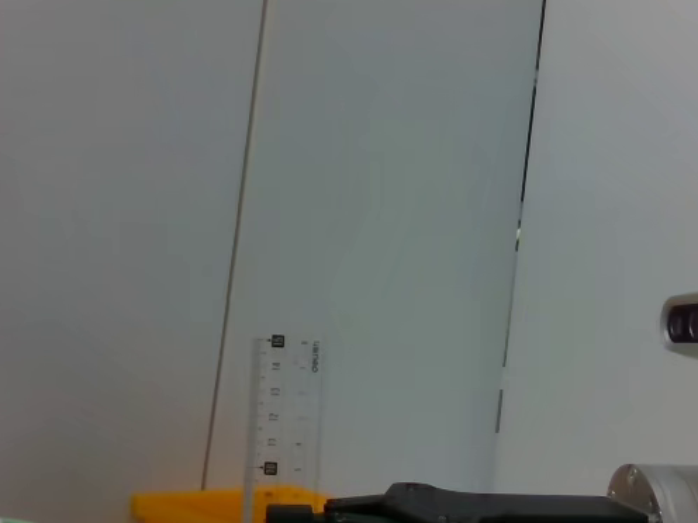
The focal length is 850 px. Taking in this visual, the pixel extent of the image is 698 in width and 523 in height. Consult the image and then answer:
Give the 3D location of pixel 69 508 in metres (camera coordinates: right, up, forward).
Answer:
(-0.159, -0.141, 0.483)

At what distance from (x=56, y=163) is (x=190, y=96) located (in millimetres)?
108

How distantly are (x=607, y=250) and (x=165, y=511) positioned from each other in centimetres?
51.4

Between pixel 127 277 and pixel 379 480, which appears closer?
pixel 127 277

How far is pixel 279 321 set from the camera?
0.62m

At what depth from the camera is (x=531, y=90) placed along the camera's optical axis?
0.91 metres

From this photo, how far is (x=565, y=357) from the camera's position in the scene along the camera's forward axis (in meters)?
0.85

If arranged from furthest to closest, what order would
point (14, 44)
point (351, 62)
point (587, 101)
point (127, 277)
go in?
point (587, 101)
point (351, 62)
point (127, 277)
point (14, 44)

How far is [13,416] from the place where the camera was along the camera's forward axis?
0.45 metres

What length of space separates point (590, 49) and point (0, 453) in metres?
0.68

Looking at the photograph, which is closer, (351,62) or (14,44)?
(14,44)

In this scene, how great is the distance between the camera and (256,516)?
387 mm

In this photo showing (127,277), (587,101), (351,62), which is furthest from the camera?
(587,101)

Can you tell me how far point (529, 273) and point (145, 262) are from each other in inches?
18.67

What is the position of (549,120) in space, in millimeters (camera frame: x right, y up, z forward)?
(204, 144, 890)

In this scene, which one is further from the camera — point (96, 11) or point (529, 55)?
point (529, 55)

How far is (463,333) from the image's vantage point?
0.82m

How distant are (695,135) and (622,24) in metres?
0.14

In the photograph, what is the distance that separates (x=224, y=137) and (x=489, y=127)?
0.35m

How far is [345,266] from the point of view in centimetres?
67.4

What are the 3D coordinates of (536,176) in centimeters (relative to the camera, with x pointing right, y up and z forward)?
(19.1, 8.7, 88.9)

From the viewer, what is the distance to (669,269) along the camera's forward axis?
31.53 inches

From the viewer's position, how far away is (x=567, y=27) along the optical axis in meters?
0.89
